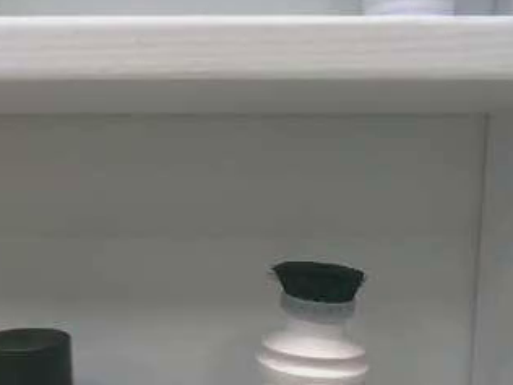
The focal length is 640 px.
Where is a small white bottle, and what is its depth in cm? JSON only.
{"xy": [315, 369], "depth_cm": 20.7}
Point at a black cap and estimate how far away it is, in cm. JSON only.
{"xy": [26, 361], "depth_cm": 21.6}
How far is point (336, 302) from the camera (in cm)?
21.5
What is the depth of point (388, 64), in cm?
17.0
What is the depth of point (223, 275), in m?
0.263
